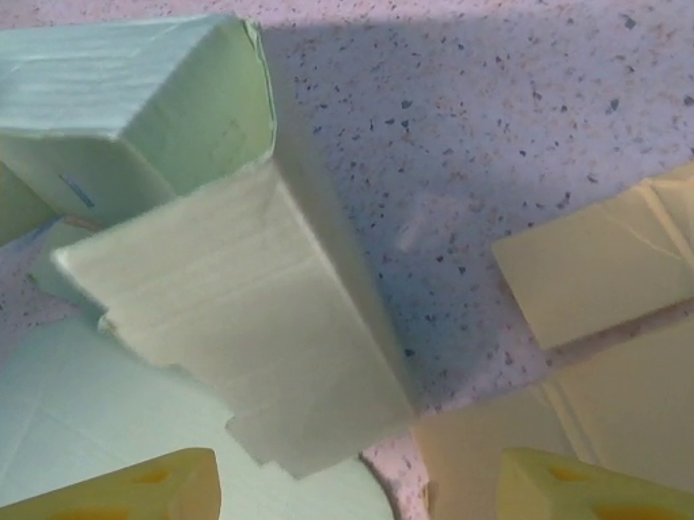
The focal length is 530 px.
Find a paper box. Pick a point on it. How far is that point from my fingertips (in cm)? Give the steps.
Where the fingertips would meet: at (356, 474), depth ≈ 9.3 cm
Paper box: at (158, 132), depth ≈ 9.7 cm
Forward = object depth - fingertip depth = 9.7 - 9.3 = 0.4 cm
Right of the fingertips ≈ -3.6 cm
Down from the fingertips ≈ -6.1 cm
Distance = sqrt(forward^2 + right^2 + down^2) = sqrt(0.4^2 + (-3.6)^2 + (-6.1)^2) = 7.1 cm
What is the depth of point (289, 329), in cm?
10.2
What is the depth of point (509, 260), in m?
0.16
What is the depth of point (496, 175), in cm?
17.5
